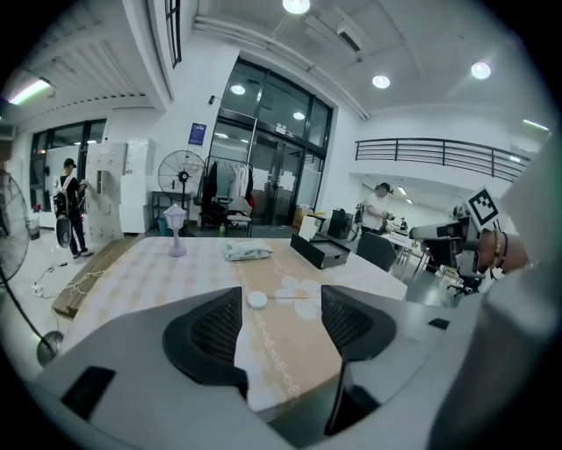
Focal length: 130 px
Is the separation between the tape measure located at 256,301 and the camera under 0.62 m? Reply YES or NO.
YES
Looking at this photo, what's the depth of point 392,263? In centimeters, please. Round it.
Its depth is about 116 cm.
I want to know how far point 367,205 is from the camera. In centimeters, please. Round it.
Its depth is about 222 cm.
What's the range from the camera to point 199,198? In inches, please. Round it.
Maybe 98 in.
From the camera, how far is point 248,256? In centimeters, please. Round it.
Roughly 52 cm from the viewpoint.
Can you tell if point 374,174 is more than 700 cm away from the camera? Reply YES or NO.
NO
